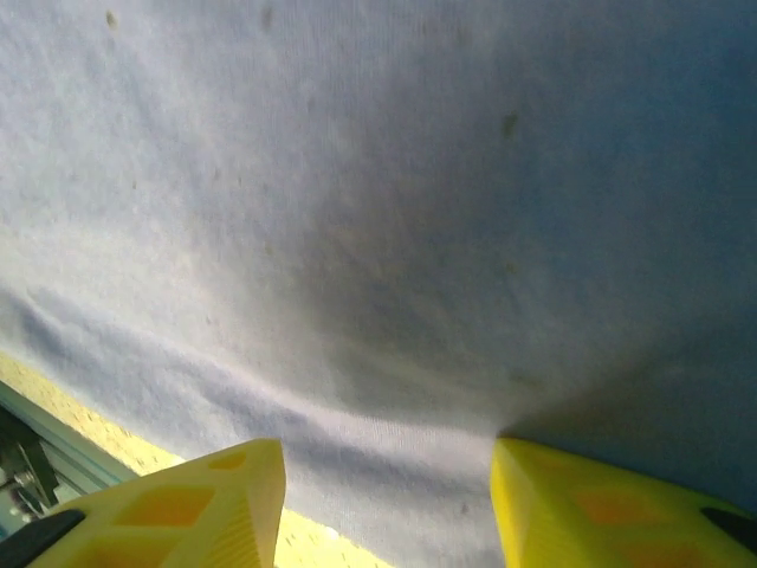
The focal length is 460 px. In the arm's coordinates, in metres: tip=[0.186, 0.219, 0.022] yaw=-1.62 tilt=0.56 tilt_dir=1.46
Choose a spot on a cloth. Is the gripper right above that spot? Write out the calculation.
Cloth: pixel (380, 236)
Spot straight below the gripper: (418, 422)
Gap right in the image ~ -0.009 m
Gap up in the image ~ 0.043 m
Image right, in the arm's axes = (cos(yaw), sin(yaw)) = (cos(-1.62), sin(-1.62)) = (-0.049, -0.999)
Image up, in the arm's axes = (-sin(yaw), cos(yaw)) = (0.999, -0.049)
Move = gap right * image right + gap up * image up = -0.009 * (-0.049, -0.999) + 0.043 * (0.999, -0.049) = (0.043, 0.007) m
New position = tip + move = (0.186, 0.219) + (0.043, 0.007) = (0.229, 0.226) m
Distance to move = sqrt(0.043**2 + 0.007**2) = 0.044 m
Lined up (within 0.02 m)? 0.044 >= 0.02, so no
